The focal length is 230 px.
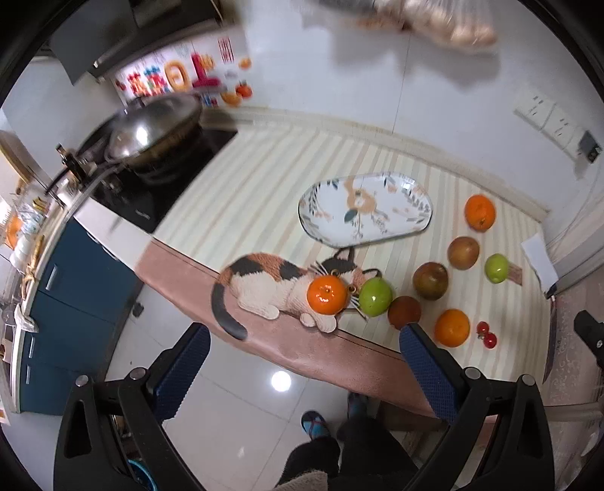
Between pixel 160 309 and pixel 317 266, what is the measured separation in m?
1.23

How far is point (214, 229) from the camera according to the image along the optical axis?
463 millimetres

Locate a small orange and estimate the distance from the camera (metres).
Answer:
[327, 295], 0.341 metres

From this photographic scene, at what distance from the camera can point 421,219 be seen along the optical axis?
0.42 meters

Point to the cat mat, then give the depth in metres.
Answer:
[264, 287], 0.400 metres

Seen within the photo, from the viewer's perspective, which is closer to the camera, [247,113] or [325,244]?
[325,244]

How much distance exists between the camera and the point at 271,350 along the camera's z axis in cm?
35.2

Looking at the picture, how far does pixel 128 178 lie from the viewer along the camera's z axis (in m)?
0.58

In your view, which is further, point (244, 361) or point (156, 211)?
point (244, 361)

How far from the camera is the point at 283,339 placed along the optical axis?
1.173 feet

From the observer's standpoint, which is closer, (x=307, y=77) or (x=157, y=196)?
(x=307, y=77)

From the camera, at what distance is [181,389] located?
76 millimetres

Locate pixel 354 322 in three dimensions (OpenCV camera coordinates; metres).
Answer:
(0.083, 0.108, 0.363)

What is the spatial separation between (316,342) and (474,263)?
328mm

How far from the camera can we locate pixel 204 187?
20.61 inches

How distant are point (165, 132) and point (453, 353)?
751 mm

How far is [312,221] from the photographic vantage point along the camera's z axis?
44.0 cm

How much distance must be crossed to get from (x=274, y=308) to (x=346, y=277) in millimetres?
135

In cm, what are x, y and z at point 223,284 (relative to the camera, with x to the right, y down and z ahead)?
(-14.8, 5.2, 40.7)
